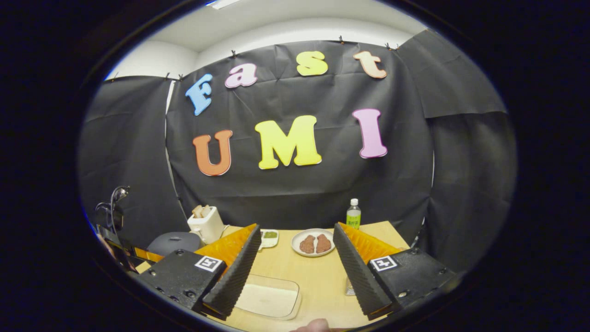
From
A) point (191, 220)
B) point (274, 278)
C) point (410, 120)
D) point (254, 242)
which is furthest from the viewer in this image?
point (410, 120)

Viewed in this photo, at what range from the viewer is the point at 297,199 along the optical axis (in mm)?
811

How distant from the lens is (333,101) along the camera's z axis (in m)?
0.743

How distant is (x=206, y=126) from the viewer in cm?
78.7

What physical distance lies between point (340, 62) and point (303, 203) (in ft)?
3.438

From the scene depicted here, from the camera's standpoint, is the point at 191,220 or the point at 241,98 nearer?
the point at 191,220

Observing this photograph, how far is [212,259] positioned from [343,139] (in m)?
0.795

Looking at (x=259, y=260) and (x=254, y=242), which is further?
(x=259, y=260)

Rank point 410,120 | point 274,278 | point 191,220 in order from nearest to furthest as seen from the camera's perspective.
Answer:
point 274,278, point 191,220, point 410,120

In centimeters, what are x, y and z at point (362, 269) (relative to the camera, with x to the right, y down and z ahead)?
(4.0, 6.8, 6.2)

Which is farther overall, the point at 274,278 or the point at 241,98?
the point at 241,98

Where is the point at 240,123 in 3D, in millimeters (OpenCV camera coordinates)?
(-323, -305, 800)

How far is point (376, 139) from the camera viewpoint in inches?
28.35

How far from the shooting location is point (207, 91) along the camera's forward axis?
2.419 ft

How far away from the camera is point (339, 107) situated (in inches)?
29.18

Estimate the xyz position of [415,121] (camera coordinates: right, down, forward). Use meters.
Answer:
(0.754, -0.343, 0.652)

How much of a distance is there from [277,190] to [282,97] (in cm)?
61.1

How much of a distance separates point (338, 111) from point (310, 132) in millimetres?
211

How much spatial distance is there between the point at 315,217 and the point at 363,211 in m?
0.289

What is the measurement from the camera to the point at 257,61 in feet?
2.416

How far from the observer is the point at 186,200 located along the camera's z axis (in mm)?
813

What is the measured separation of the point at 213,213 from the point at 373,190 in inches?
34.71

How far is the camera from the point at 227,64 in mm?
731
